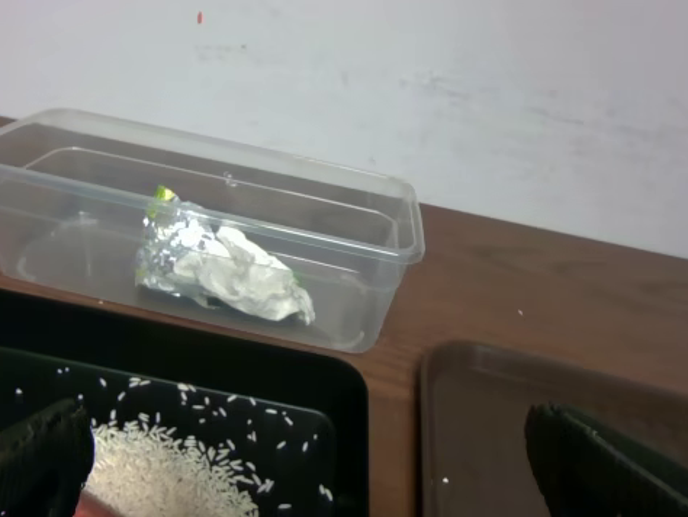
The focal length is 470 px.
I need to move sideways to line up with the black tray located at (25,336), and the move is 18 cm left.
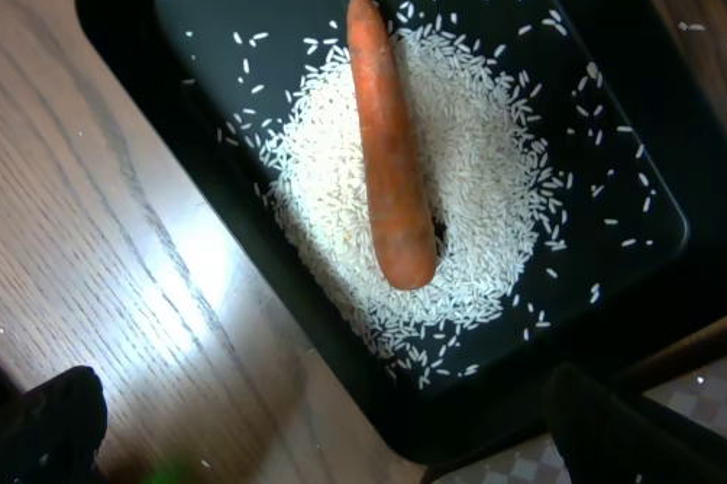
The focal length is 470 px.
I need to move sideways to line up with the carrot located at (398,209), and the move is 3 cm right.
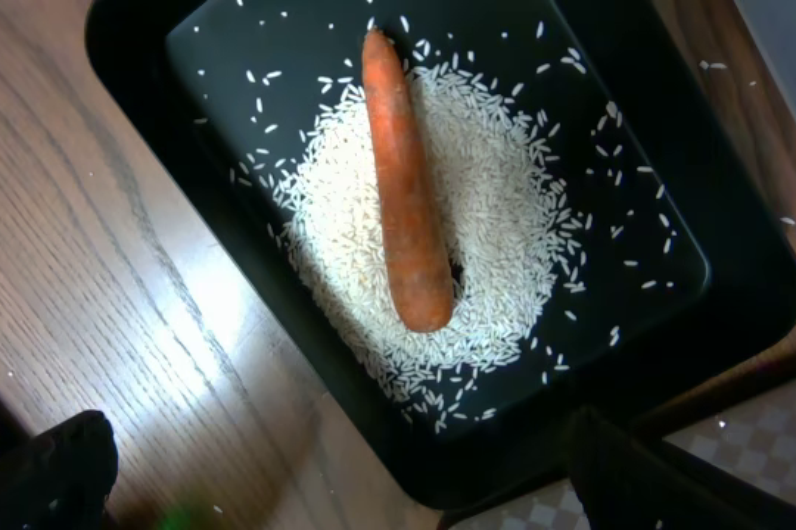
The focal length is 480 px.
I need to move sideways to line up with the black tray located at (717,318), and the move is 18 cm right.
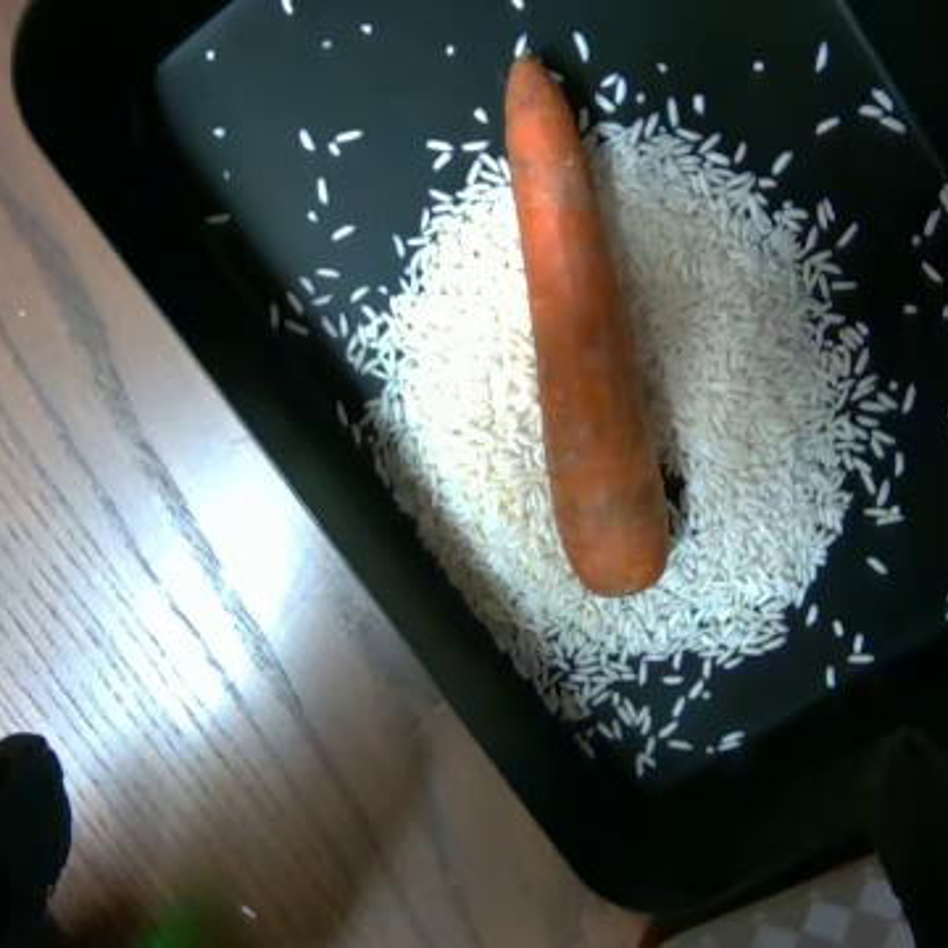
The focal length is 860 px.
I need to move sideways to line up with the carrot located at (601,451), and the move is 4 cm right.
